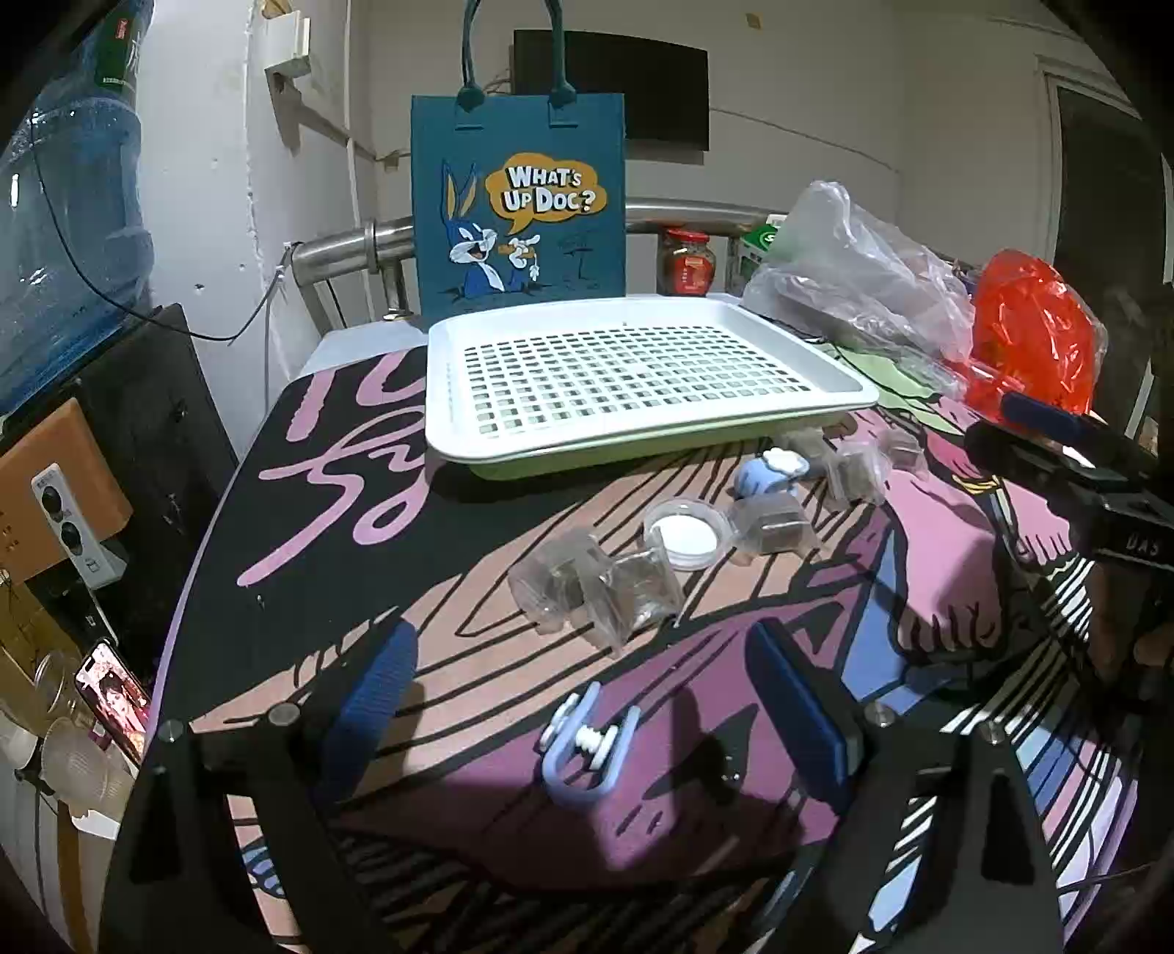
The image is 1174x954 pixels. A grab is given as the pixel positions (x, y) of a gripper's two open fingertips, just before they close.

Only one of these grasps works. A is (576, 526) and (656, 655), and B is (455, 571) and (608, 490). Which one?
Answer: A

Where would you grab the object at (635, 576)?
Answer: [[552, 533], [650, 663]]

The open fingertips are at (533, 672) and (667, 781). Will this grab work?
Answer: Yes

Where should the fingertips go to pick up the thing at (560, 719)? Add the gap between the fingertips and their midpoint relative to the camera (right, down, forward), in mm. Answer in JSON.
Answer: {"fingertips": [[503, 760], [663, 709]], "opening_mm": 57, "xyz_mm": [1, 80, 136]}

